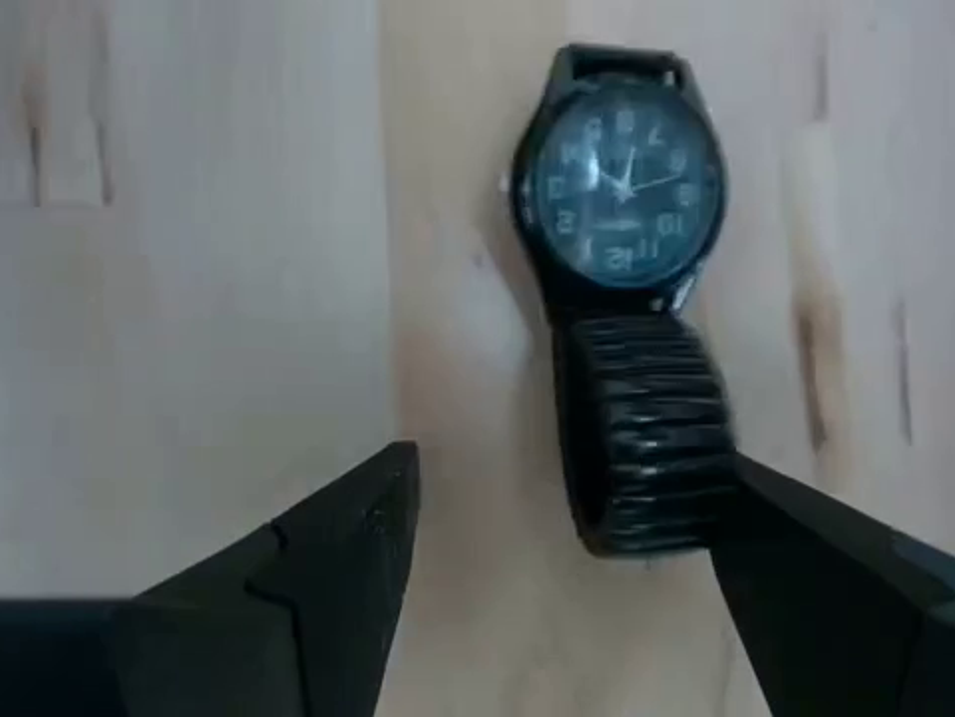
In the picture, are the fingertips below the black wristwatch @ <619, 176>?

Yes.

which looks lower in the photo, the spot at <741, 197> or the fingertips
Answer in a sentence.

The fingertips are lower in the photo.

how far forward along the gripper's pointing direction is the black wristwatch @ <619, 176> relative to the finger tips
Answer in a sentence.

The along-axis distance from the fingertips to the black wristwatch @ <619, 176> works out to 1.1 cm.

